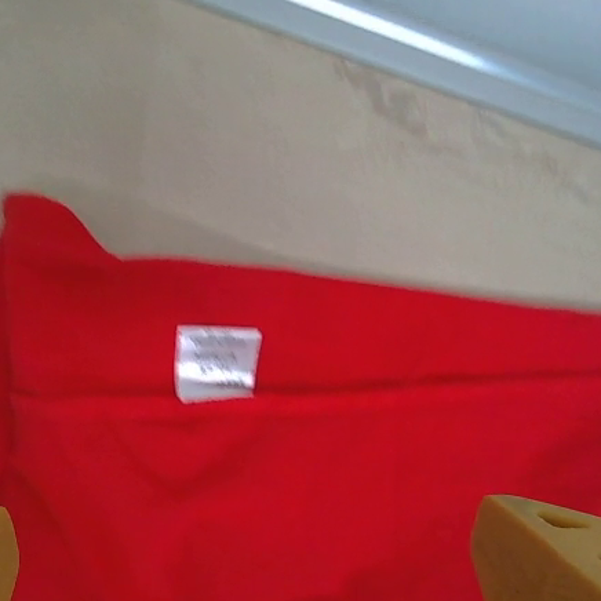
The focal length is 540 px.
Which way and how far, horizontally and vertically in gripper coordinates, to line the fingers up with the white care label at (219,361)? 0.3 inches left and 1.4 inches down.
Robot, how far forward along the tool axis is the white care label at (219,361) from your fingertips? Roughly 4.6 inches.
